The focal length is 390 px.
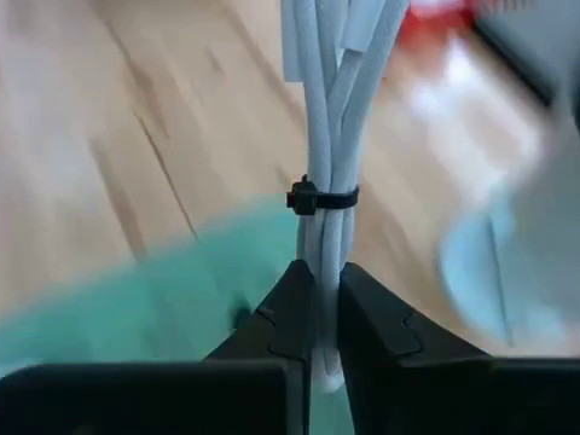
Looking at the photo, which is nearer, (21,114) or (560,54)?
(21,114)

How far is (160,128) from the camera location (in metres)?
0.342

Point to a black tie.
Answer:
(322, 196)

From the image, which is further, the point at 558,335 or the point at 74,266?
the point at 558,335

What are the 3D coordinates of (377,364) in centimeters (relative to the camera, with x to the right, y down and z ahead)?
(1.5, 2.6, 6.8)

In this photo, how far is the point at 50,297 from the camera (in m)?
0.265

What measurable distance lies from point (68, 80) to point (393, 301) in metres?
0.380

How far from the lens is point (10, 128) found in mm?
324

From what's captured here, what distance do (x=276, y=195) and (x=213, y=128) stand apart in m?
0.086

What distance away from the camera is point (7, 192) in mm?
297

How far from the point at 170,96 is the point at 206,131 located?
0.171 ft

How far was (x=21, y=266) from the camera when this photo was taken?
273mm

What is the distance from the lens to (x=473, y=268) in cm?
31.2

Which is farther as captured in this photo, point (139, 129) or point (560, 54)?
point (560, 54)

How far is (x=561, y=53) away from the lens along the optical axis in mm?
420

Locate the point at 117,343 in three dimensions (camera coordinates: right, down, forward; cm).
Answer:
(-11.2, 8.2, 25.7)

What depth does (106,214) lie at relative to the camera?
29.9 cm

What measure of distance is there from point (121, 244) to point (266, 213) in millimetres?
111
